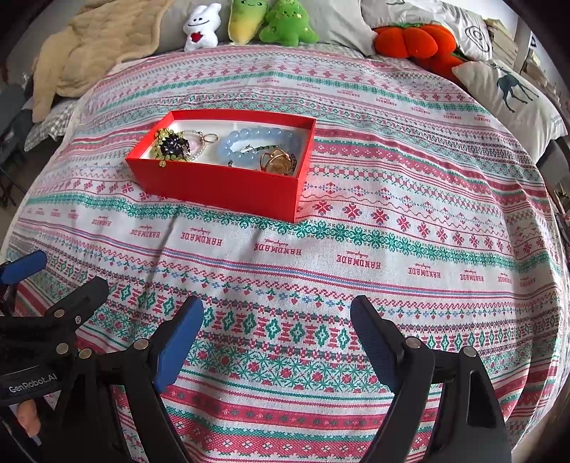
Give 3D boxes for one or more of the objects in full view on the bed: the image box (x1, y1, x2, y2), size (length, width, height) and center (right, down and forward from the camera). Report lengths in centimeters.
red box: [126, 109, 316, 222], [19.8, 10.8, 4.8], [-7.2, -8.5, 21.0] cm

